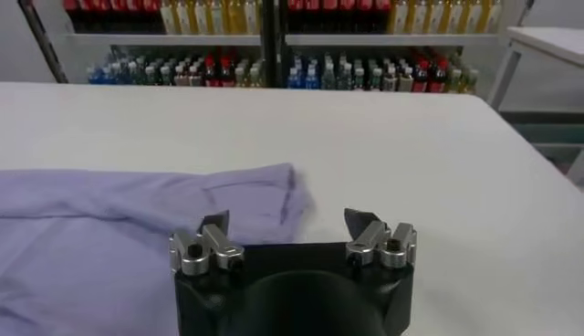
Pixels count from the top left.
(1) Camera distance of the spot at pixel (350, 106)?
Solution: 54.1 cm
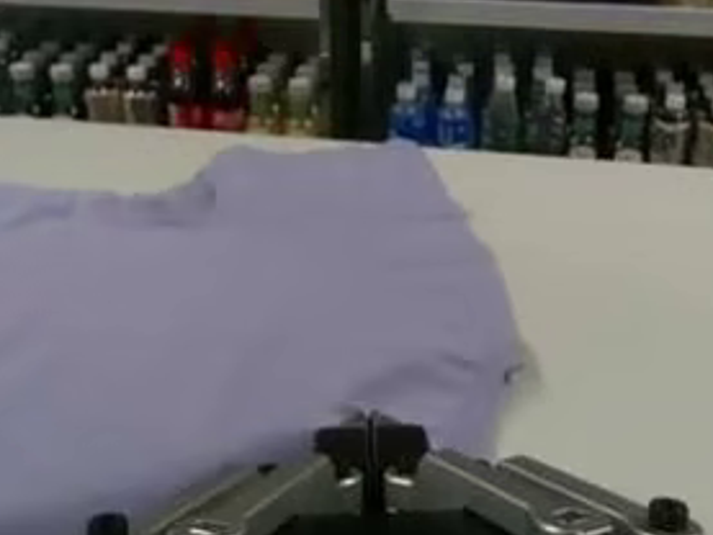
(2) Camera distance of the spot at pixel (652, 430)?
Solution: 36.6 cm
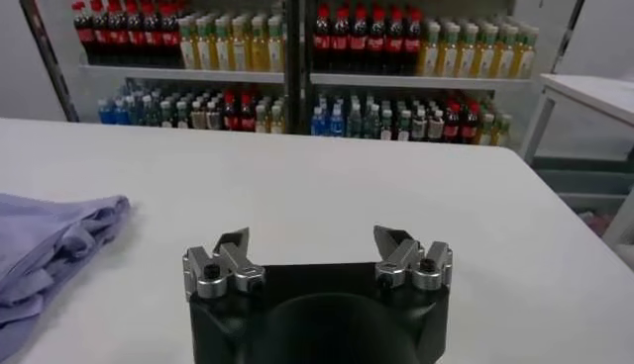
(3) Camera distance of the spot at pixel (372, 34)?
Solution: 127.5 cm
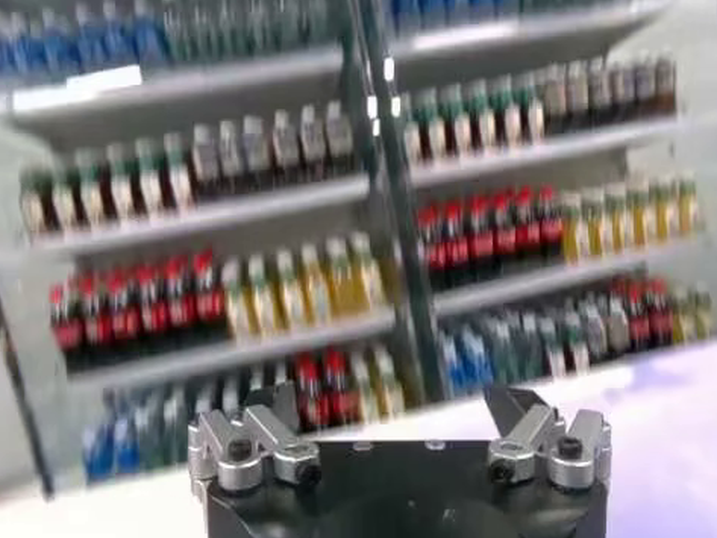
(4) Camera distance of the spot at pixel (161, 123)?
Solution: 125.2 cm
